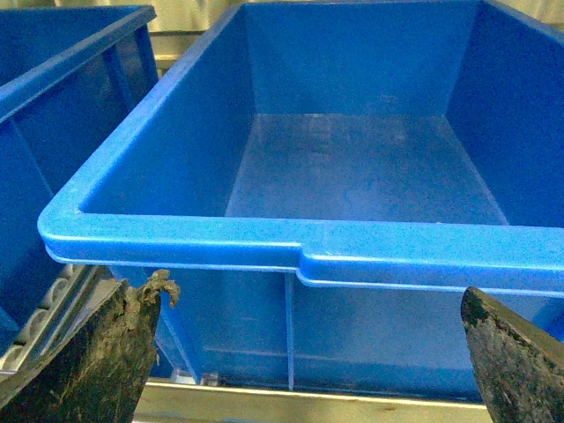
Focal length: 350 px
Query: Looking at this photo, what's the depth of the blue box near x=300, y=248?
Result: Around 13.2 cm
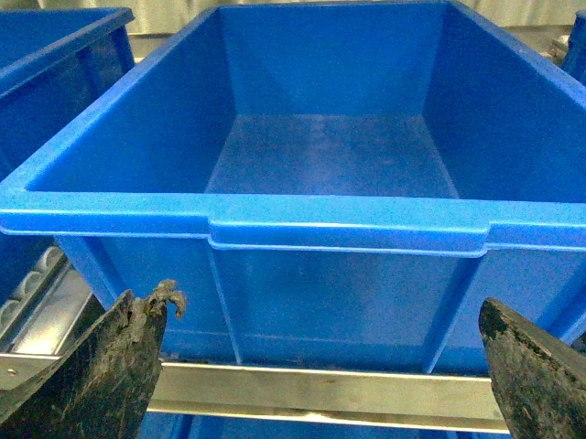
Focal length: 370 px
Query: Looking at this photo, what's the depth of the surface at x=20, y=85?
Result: Around 35.2 cm
